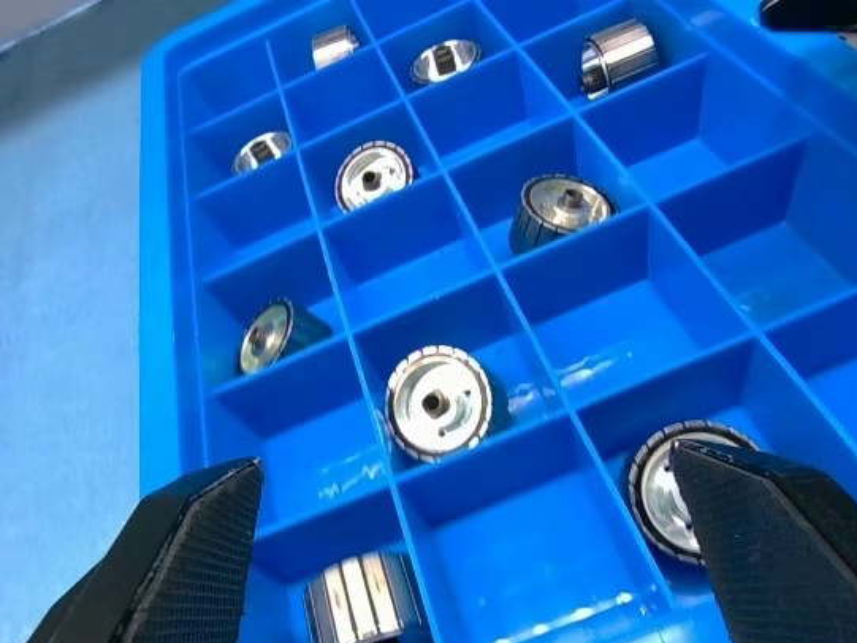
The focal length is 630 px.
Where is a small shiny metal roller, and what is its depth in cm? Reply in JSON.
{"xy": [445, 59], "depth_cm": 27.4}
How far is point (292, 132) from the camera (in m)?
0.263
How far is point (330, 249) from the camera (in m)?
0.226
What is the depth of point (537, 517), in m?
0.180
